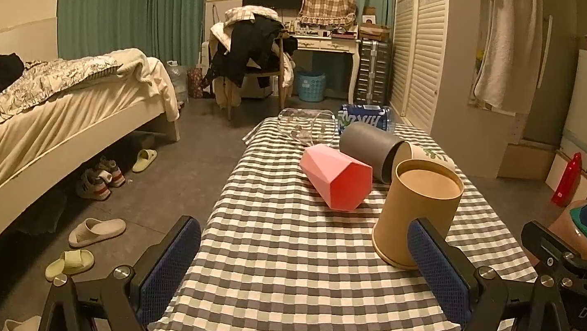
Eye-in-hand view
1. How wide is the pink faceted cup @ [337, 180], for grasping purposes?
0.059 m
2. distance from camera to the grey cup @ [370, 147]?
About 0.361 m.
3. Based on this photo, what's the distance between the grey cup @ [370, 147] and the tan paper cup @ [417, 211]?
It's about 0.168 m.
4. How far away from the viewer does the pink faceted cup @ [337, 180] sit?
0.284 m.
